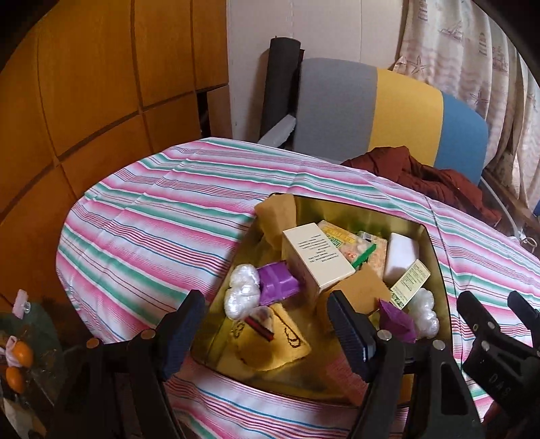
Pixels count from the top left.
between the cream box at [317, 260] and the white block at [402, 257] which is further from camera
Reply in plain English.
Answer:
Seen from the camera, of the cream box at [317, 260] and the white block at [402, 257] the further one is the white block.
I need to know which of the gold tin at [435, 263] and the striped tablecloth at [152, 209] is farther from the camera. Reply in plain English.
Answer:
Checking the gold tin at [435, 263] against the striped tablecloth at [152, 209], the farther from the camera turns out to be the striped tablecloth.
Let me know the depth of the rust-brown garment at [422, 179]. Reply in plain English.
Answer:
Seen from the camera, the rust-brown garment at [422, 179] lies at a depth of 49.7 cm.
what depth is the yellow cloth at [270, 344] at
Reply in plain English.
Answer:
The z-distance from the camera to the yellow cloth at [270, 344] is 17.0 cm.
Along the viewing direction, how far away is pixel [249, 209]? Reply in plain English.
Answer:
The distance from the camera to pixel [249, 209] is 37.9 cm.
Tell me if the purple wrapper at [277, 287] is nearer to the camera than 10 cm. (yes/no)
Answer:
No.
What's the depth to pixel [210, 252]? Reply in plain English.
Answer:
The distance between the lens and pixel [210, 252] is 30.9 cm.
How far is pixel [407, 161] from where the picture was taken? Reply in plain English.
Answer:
The photo places pixel [407, 161] at a depth of 54.5 cm.
